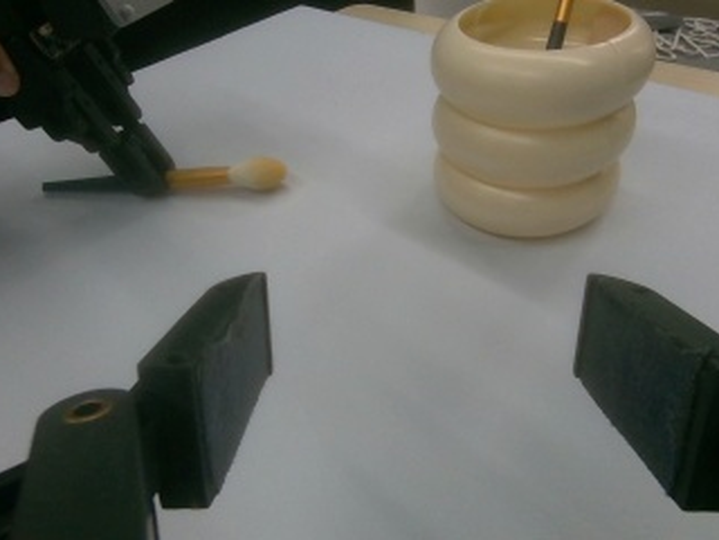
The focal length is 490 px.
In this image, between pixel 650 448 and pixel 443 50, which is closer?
pixel 650 448

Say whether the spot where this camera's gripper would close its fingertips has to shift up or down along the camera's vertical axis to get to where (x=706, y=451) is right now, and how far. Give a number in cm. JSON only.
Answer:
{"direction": "down", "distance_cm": 1.9}

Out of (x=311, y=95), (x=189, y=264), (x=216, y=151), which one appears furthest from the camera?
(x=311, y=95)

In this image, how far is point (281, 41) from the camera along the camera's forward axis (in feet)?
1.706

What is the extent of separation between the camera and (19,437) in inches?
8.47

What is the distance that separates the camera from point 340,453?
0.191m

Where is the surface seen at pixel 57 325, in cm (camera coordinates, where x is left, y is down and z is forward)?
(15.8, 2.9, 26.1)

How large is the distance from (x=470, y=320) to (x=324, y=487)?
0.325 feet

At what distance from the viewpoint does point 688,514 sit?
0.525 feet

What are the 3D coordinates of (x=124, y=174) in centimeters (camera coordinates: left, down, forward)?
(15.0, -6.1, 31.8)

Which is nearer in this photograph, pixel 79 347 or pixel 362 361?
pixel 362 361

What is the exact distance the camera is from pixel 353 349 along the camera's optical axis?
22.6 centimetres

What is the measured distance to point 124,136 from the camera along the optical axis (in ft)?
1.018

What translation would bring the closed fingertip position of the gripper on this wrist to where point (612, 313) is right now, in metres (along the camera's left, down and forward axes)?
(-0.033, 0.002, -0.025)

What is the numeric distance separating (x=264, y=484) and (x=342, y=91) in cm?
33.4

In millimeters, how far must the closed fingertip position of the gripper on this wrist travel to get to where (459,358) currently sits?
113

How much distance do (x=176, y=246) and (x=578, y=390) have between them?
23.1cm

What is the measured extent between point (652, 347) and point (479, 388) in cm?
13.3

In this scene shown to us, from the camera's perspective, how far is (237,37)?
1.778 ft

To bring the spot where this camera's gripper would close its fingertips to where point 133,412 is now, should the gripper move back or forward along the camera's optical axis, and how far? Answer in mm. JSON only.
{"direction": "back", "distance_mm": 48}

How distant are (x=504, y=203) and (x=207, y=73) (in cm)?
36.0

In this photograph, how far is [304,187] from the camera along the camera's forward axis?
324 mm

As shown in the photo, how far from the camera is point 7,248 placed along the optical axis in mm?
313

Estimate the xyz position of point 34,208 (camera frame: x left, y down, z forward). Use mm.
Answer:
(223, -43, 343)

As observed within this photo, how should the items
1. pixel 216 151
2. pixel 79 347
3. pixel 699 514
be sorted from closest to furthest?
pixel 699 514 → pixel 79 347 → pixel 216 151

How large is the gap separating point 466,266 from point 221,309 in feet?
0.624

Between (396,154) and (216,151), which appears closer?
(396,154)
